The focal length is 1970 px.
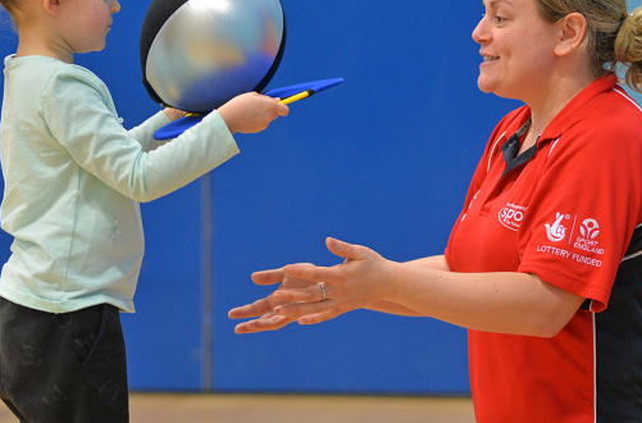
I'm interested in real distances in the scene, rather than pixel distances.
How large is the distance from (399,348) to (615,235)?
5158 millimetres

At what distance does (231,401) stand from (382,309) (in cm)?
449

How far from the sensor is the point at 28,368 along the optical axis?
311 centimetres

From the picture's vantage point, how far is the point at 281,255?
7.77 metres

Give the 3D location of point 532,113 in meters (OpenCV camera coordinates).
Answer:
(0.34, -0.16, 3.15)

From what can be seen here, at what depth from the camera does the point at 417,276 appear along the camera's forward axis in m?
2.55

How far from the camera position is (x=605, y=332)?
8.95 feet

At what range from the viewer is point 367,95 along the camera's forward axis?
7682mm

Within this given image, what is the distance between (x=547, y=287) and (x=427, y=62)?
507cm

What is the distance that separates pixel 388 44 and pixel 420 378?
1312 millimetres

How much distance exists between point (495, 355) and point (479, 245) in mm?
167

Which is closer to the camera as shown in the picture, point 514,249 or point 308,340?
point 514,249

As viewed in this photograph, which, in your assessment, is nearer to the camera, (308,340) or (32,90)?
(32,90)

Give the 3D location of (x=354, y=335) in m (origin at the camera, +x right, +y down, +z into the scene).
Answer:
(0.13, 0.48, 7.72)

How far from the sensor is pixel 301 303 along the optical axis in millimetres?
2570

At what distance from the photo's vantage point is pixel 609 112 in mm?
2744

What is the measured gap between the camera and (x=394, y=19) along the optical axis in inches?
300

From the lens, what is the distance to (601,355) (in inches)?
107

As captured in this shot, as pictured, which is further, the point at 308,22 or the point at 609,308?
the point at 308,22

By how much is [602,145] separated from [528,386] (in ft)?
1.26

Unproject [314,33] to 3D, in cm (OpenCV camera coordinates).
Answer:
(-2, -69, 766)
